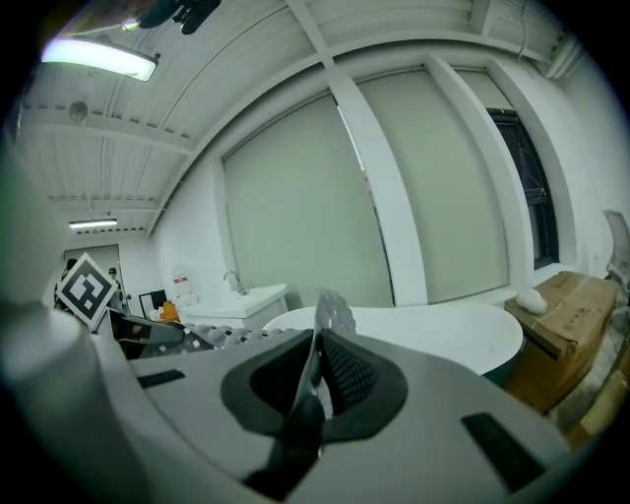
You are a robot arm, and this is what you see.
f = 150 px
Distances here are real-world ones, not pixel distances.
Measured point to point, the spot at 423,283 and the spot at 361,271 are 0.5 m apart.
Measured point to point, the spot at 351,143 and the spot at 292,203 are 0.7 m apart.
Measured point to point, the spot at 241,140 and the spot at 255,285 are 1.7 m apart.
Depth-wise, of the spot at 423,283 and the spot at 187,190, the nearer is the spot at 423,283.
